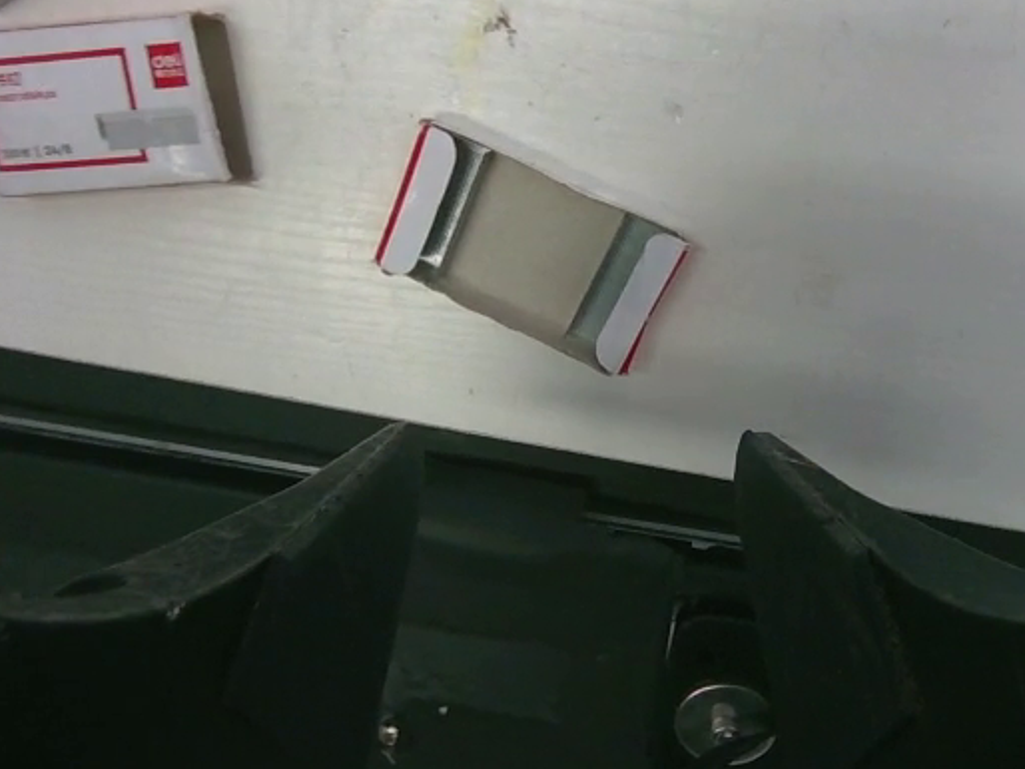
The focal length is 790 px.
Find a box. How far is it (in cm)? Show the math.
Position in the image: (98, 106)
Endpoints: (97, 22), (112, 188)
Span in the image = √((112 - 97)² + (188 - 22)²) = 167 px
True span ≈ 3.9 cm
Depth = focal length · true span / span in the image = 790 · 3.9 / 167 = 18.4 cm
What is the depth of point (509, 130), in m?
0.191
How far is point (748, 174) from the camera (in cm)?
18.9
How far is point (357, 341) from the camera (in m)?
0.213
